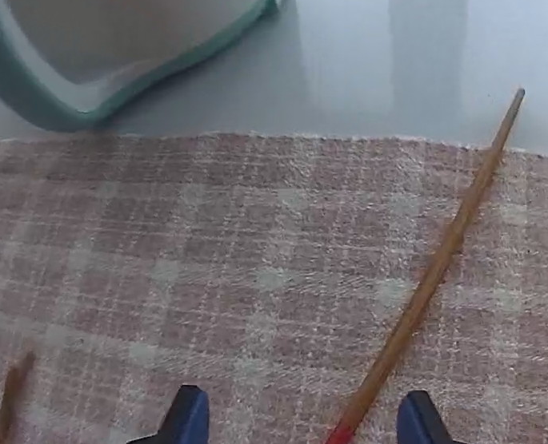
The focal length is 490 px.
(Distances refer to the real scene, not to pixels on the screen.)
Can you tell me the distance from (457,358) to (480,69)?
0.148 m

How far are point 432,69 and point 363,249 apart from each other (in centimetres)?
10.7

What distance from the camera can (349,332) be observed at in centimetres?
18.2

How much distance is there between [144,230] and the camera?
0.224 m

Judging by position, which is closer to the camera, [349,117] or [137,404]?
[137,404]

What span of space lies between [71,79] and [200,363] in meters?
0.148

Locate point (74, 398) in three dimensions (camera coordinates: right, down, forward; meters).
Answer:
(-0.088, 0.075, 0.194)

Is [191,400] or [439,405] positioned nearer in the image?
[191,400]

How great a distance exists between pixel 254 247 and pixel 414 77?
0.117 metres

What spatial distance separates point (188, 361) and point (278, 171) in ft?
0.301

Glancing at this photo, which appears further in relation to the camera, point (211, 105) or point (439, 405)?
point (211, 105)

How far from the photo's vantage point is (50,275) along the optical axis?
0.741ft

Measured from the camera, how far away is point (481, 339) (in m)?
0.169

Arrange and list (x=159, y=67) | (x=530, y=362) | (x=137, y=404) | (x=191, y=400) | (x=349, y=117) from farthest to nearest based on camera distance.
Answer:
(x=159, y=67) > (x=349, y=117) > (x=137, y=404) > (x=530, y=362) > (x=191, y=400)

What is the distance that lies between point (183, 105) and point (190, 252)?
89 millimetres

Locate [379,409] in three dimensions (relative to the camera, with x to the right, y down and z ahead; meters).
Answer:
(0.038, 0.067, 0.166)

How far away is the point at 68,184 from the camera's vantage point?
0.817ft

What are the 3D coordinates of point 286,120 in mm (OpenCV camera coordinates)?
(6, -49, 237)

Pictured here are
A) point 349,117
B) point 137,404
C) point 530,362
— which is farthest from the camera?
point 349,117

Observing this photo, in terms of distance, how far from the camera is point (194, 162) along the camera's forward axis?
0.767 ft

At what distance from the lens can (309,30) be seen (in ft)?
0.871

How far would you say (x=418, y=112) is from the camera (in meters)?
0.223

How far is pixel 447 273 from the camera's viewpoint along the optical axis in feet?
0.602
